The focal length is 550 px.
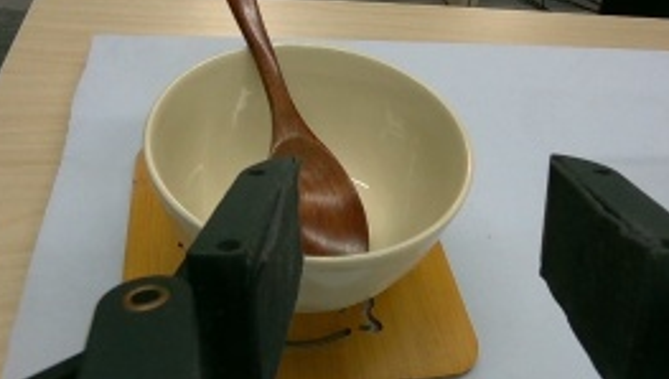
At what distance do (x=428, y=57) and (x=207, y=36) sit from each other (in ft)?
0.528

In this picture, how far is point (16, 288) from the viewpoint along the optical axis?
250 millimetres

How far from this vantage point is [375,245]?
0.246 metres

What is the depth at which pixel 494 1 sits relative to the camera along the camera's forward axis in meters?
1.940

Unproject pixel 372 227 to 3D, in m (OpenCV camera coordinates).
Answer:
(0.018, 0.017, 0.252)

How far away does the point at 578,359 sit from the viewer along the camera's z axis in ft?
0.762

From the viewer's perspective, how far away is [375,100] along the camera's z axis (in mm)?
252

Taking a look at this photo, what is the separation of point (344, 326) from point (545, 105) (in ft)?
0.731

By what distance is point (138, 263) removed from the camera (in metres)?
0.240

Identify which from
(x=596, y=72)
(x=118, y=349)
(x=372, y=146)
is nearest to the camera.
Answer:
(x=118, y=349)

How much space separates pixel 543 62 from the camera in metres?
0.399

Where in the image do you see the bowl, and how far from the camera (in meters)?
[398,151], 0.251 meters

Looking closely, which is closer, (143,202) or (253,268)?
(253,268)

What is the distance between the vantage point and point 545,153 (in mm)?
325

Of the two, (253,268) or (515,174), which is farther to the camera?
(515,174)

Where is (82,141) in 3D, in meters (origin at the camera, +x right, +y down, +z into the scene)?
(-0.128, -0.025, 0.291)

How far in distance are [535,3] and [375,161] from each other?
198.6cm

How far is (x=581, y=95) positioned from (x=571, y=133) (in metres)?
0.049
